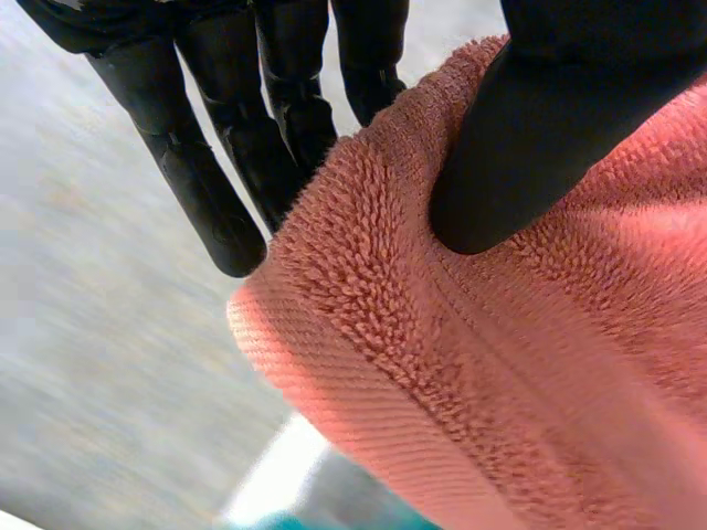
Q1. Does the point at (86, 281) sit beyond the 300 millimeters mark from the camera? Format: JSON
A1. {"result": true}

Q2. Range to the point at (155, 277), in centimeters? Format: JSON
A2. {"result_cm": 54.4}

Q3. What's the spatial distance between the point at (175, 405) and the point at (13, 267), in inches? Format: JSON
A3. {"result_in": 9.7}

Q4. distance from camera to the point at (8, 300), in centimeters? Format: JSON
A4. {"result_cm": 48.9}

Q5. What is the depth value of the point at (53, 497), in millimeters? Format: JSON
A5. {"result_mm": 510}

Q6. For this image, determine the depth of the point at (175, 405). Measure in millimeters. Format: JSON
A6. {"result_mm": 556}

